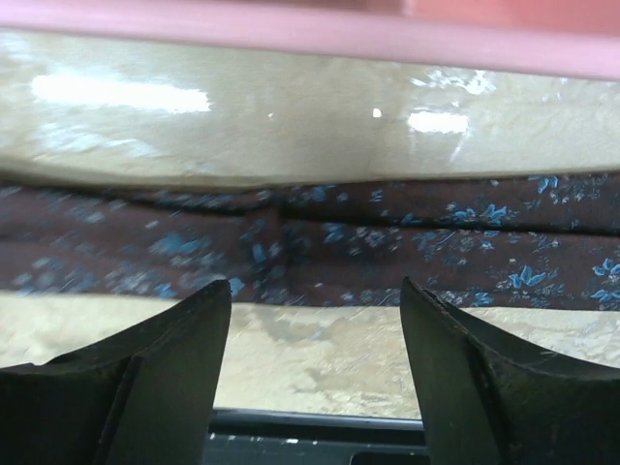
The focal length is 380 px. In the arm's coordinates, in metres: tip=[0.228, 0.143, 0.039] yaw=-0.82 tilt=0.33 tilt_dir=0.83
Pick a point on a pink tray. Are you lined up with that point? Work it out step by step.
Pink tray: at (563, 38)
Spot straight below the gripper: (315, 256)
Offset right in the image ≈ 0.082 m
Offset up in the image ≈ 0.085 m
Image right, in the arm's axes = (cos(yaw), sin(yaw)) = (cos(-0.82), sin(-0.82)) = (0.682, -0.731)
Image up, in the arm's axes = (-sin(yaw), cos(yaw)) = (0.731, 0.682)
Move = offset right · image right + offset up · image up = 0.082 · (0.682, -0.731) + 0.085 · (0.731, 0.682) = (0.118, -0.002) m
Goal = tip + move = (0.228, 0.143) + (0.118, -0.002) = (0.346, 0.141) m
Distance to move = √(0.118² + (-0.002)²) = 0.118 m
Lined up (within 0.02 m)? 0.118 ≥ 0.02, so no
